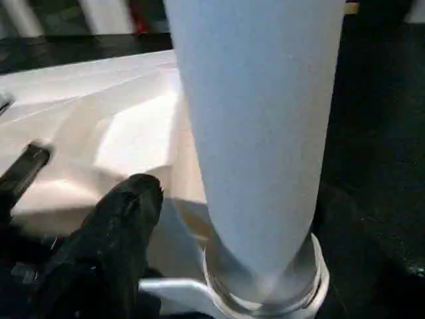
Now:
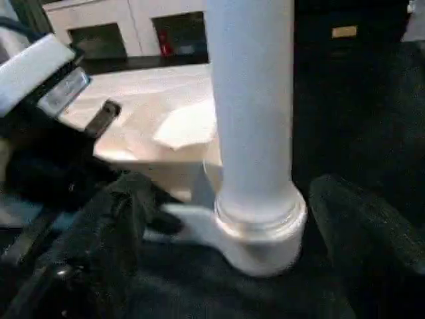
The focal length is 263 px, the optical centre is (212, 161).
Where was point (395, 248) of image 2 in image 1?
on the gripper
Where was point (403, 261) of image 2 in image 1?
on the gripper
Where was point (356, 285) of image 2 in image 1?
on the gripper
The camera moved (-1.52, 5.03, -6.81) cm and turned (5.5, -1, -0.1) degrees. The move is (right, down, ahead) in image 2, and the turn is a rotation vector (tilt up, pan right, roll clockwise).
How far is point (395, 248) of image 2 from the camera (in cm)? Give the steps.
Same point in image 1: it moves with the camera, so can't triangulate
Depth by eye ≈ 6.4 cm
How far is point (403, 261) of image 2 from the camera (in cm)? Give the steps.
Same point in image 1: it moves with the camera, so can't triangulate
Depth by eye ≈ 6.1 cm
